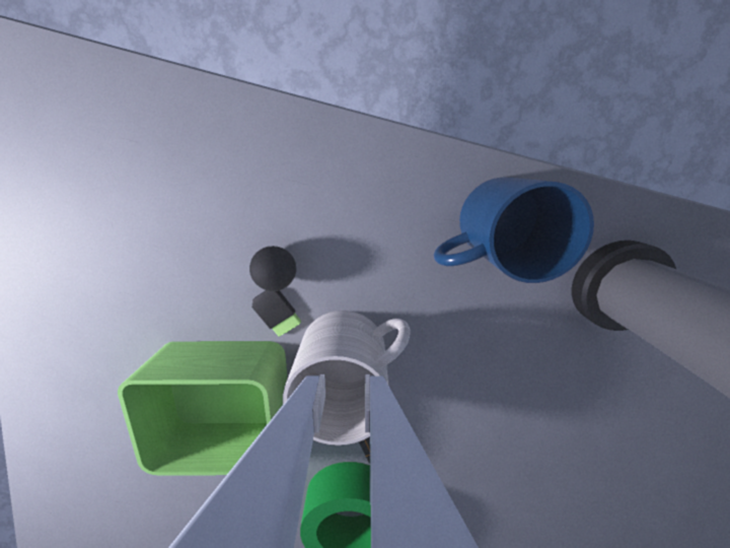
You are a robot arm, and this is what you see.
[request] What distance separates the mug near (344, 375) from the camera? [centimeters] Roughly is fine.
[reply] The depth is 37 centimeters.
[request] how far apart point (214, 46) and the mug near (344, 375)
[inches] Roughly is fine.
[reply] 37 inches or so.
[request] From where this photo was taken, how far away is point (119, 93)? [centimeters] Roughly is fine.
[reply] 28 centimeters, roughly.
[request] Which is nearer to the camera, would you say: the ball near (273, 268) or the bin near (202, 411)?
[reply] That's the ball.
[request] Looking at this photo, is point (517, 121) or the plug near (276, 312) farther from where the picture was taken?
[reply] Looks like point (517, 121).
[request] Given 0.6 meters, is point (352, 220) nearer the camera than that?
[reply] yes
